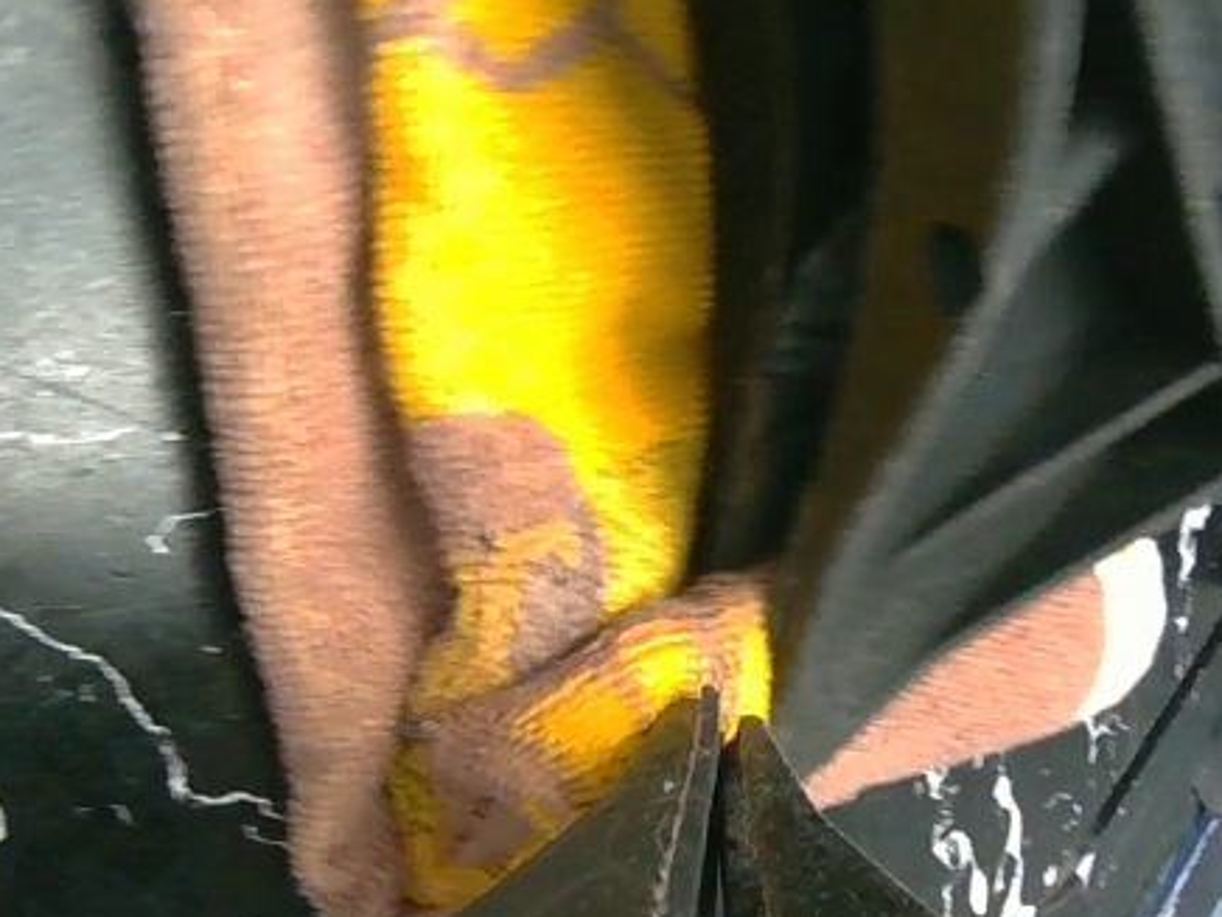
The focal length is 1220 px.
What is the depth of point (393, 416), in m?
0.13
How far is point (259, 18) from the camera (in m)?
0.11
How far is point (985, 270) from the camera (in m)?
0.12
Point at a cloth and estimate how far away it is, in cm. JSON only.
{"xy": [427, 127], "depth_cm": 11.5}
